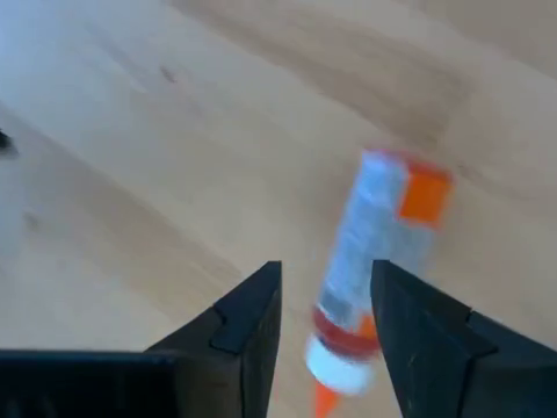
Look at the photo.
What is the true 3D distance from the point at 328,281 to the orange-red food coloring bottle at pixel 367,221? Reply in plain English.

~1.1 inches

What is the true 3D distance from the wood table at pixel 140,174 to the point at 229,200? Reply in plain English.

~2.0 inches

What is the true 3D distance from the point at 4,62 to the point at 317,315? Reply in plain English.

~8.5 inches

What is the true 3D distance from the point at 269,79 to the point at 323,151? Reply in plain English.

~1.6 inches

am i right that the point at 229,200 is further from camera than the orange-red food coloring bottle at pixel 367,221

Yep.

Quick one: depth of the wood table at pixel 140,174? Reply in plain English.

Approximately 7.6 inches.

